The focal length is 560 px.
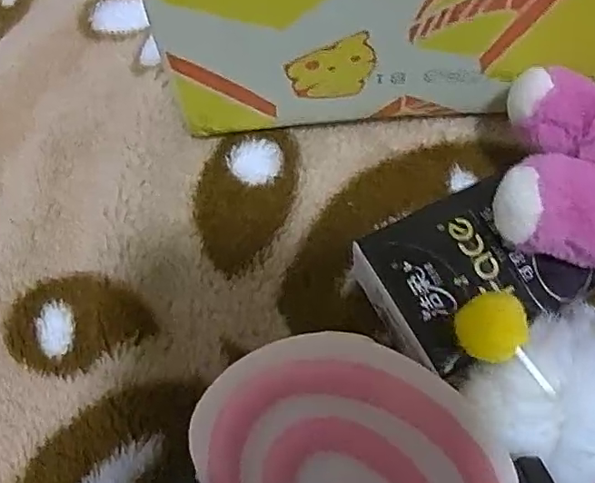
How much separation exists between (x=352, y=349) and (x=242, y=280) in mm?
68

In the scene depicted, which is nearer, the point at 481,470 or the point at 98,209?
the point at 481,470

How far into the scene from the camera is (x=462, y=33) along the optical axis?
0.155m

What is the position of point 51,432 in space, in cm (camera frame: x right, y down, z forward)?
(-7.7, 5.5, 15.3)

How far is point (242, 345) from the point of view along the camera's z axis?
0.160 m

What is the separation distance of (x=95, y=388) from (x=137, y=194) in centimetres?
6.4

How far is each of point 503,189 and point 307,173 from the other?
2.84 inches

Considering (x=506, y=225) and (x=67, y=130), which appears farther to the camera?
(x=67, y=130)

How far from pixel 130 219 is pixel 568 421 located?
141 millimetres

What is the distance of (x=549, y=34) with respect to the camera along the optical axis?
0.503ft

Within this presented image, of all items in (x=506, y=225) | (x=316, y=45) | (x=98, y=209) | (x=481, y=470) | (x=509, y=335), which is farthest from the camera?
(x=98, y=209)

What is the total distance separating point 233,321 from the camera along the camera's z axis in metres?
0.163

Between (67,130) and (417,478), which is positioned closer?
(417,478)

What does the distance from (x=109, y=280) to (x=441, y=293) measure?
10.1cm

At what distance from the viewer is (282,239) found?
0.576 ft

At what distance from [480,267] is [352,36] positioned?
7.6cm

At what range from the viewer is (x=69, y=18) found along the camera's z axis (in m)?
0.248

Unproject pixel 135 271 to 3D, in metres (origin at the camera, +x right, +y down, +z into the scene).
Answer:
(-0.050, 0.008, 0.170)

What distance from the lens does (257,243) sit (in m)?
0.174

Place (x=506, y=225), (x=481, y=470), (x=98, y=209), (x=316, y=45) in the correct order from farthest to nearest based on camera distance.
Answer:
(x=98, y=209) → (x=316, y=45) → (x=506, y=225) → (x=481, y=470)

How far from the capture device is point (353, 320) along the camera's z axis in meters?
0.164

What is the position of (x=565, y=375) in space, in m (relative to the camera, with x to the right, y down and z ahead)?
(0.060, 0.029, 0.114)

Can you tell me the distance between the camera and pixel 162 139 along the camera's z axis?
19.1cm
